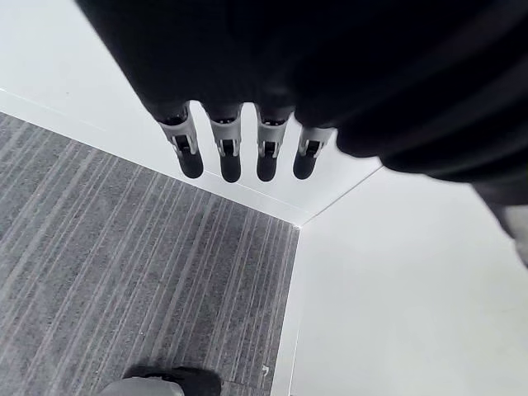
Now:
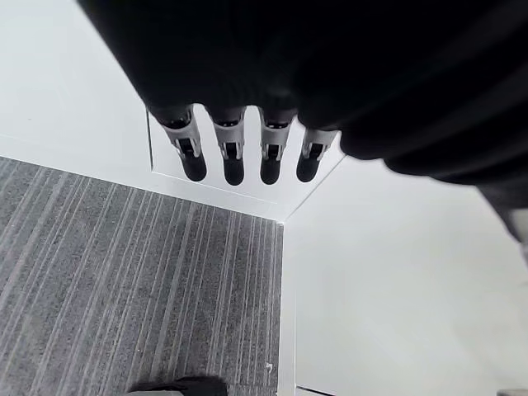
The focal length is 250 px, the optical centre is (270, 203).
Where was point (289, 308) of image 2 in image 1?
[294, 315]
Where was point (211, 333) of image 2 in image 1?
[213, 328]
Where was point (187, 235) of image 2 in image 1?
[203, 227]
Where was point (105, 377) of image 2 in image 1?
[106, 355]
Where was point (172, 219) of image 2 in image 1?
[190, 209]
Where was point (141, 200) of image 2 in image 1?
[163, 186]
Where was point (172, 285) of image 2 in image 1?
[181, 274]
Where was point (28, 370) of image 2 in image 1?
[35, 337]
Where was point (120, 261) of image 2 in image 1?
[135, 244]
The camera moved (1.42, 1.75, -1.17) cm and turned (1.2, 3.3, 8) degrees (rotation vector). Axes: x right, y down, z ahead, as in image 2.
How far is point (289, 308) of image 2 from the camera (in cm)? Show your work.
In image 1: (294, 315)
Lens distortion: small
Without the rotation = (294, 315) rotated by (-1.2, -3.3, -8) degrees = (295, 317)
Disparity in y = 317 - 308 = 9 px, too small to triangulate
Estimated depth ~ 60.5 cm
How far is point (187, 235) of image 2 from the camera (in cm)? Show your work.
In image 1: (203, 227)
Lens distortion: small
Without the rotation = (203, 227) rotated by (-1.2, -3.3, -8) degrees = (192, 243)
Disparity in y = 243 - 235 = 8 px, too small to triangulate
Estimated depth ~ 67.0 cm
